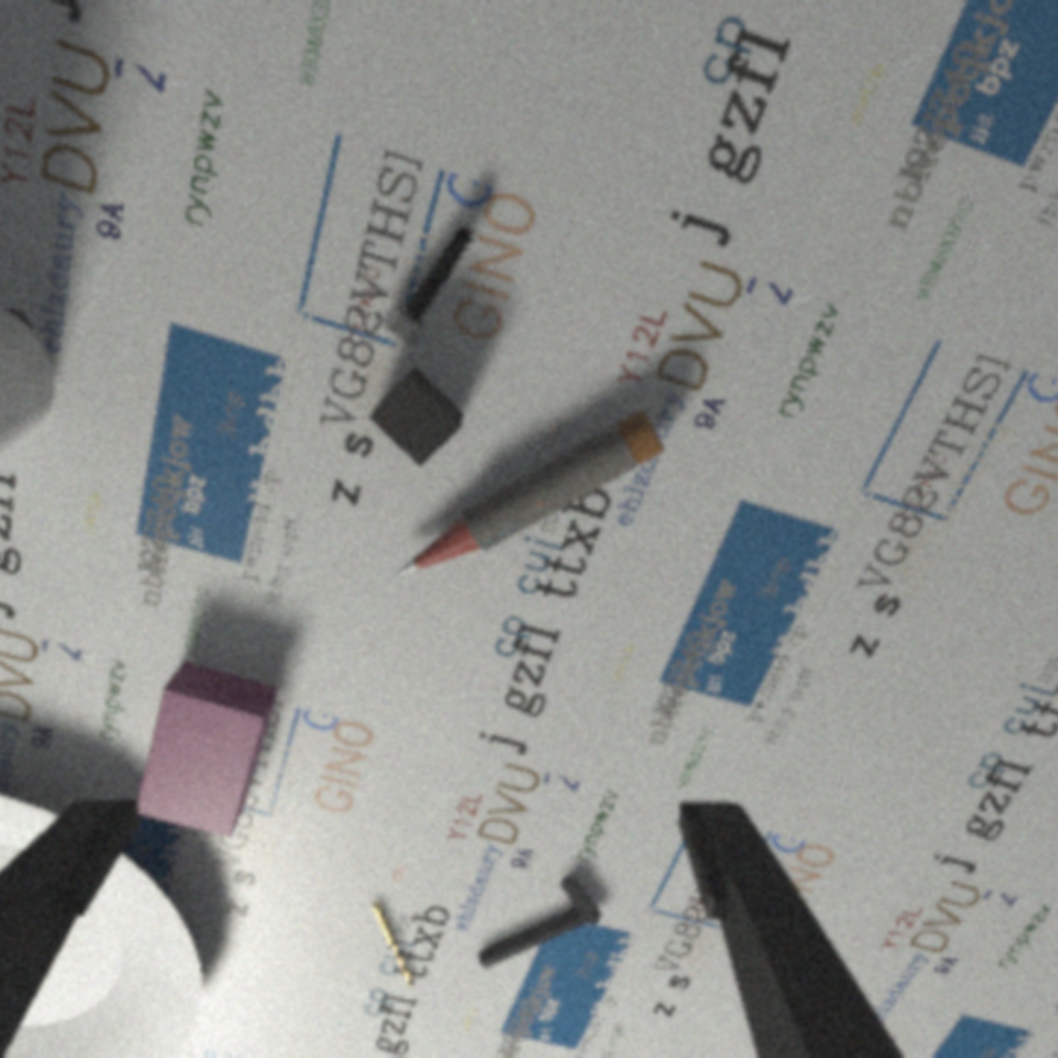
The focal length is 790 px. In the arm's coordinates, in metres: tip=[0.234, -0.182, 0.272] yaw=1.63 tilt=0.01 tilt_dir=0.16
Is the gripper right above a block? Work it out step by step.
Block: at (418, 415)
Going straight down, the gripper lands at: (465, 436)
Offset right in the image ≈ -0.015 m
Offset up in the image ≈ 0.014 m
Image right, in the arm's axes = (cos(yaw), sin(yaw)) = (cos(1.63), sin(1.63)) = (-0.059, 0.998)
Image up, in the arm's axes = (-sin(yaw), cos(yaw)) = (-0.998, -0.059)
Move = offset right × image right + offset up × image up = -0.015 × (-0.059, 0.998) + 0.014 × (-0.998, -0.059) = (-0.013, -0.016) m
New position = tip + move = (0.234, -0.182) + (-0.013, -0.016) = (0.221, -0.198) m
Distance to move = √((-0.013)² + (-0.016)²) = 0.021 m
Lined up (within 0.02 m)? 0.021 ≥ 0.02, so no
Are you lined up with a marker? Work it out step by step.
Marker: at (545, 492)
Going straight down, the gripper lands at: (465, 436)
Offset right in the image ≈ 0.029 m
Offset up in the image ≈ -0.016 m
Image right, in the arm's axes = (cos(yaw), sin(yaw)) = (cos(1.63), sin(1.63)) = (-0.059, 0.998)
Image up, in the arm's axes = (-sin(yaw), cos(yaw)) = (-0.998, -0.059)
Move = offset right × image right + offset up × image up = 0.029 × (-0.059, 0.998) + (-0.016) × (-0.998, -0.059) = (0.014, 0.030) m
New position = tip + move = (0.234, -0.182) + (0.014, 0.030) = (0.248, -0.152) m
Distance to move = √(0.014² + 0.030²) = 0.033 m
Lined up (within 0.02 m)? 0.033 ≥ 0.02, so no
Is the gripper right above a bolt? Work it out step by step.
Bolt: at (427, 289)
Going straight down, the gripper lands at: (465, 436)
Offset right in the image ≈ -0.012 m
Offset up in the image ≈ 0.055 m
Image right, in the arm's axes = (cos(yaw), sin(yaw)) = (cos(1.63), sin(1.63)) = (-0.059, 0.998)
Image up, in the arm's axes = (-sin(yaw), cos(yaw)) = (-0.998, -0.059)
Move = offset right × image right + offset up × image up = -0.012 × (-0.059, 0.998) + 0.055 × (-0.998, -0.059) = (-0.054, -0.015) m
New position = tip + move = (0.234, -0.182) + (-0.054, -0.015) = (0.180, -0.197) m
Distance to move = √((-0.054)² + (-0.015)²) = 0.056 m
Lined up (within 0.02 m)? 0.056 ≥ 0.02, so no
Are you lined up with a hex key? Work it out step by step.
Hex key: at (548, 927)
Going straight down, the gripper lands at: (465, 436)
Offset right in the image ≈ 0.036 m
Offset up in the image ≈ -0.241 m
Image right, in the arm's axes = (cos(yaw), sin(yaw)) = (cos(1.63), sin(1.63)) = (-0.059, 0.998)
Image up, in the arm's axes = (-sin(yaw), cos(yaw)) = (-0.998, -0.059)
Move = offset right × image right + offset up × image up = 0.036 × (-0.059, 0.998) + (-0.241) × (-0.998, -0.059) = (0.238, 0.050) m
New position = tip + move = (0.234, -0.182) + (0.238, 0.050) = (0.472, -0.132) m
Distance to move = √(0.238² + 0.050²) = 0.243 m
Lined up (within 0.02 m)? 0.243 ≥ 0.02, so no
